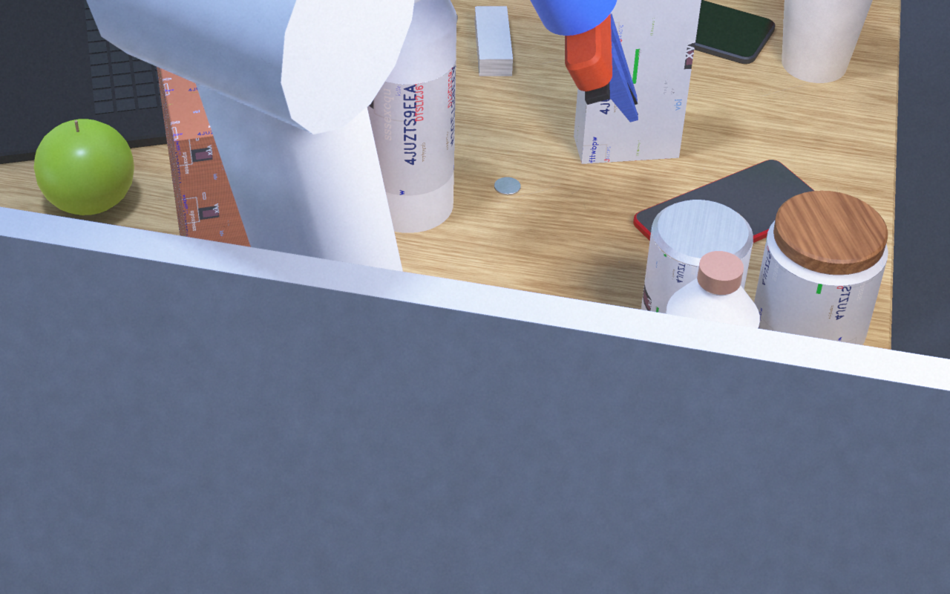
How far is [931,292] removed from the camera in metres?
2.595

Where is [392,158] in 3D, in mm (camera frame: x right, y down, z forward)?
(-66, -110, 1266)

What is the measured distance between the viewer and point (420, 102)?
4.029 ft

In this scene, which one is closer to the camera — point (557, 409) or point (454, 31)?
point (557, 409)

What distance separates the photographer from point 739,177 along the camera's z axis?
1367 mm

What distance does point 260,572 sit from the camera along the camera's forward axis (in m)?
0.925

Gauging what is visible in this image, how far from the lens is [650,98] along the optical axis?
1.348 m

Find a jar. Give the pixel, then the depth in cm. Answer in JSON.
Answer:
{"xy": [822, 267], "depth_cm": 114.9}

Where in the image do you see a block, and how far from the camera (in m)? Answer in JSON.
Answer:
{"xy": [493, 41], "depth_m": 1.489}

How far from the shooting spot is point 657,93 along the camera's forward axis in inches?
52.97

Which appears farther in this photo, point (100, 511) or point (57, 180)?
point (57, 180)

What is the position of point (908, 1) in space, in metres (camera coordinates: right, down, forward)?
(0.880, -0.598, 3.228)

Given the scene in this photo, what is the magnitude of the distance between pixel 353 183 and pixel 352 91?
8.1 cm

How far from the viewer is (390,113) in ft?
4.054

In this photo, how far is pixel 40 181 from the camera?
1288mm

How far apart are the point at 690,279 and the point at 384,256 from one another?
34.1 cm

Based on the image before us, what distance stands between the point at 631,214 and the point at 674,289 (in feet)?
0.634

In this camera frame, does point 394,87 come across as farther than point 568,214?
No

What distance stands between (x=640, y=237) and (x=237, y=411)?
565 millimetres
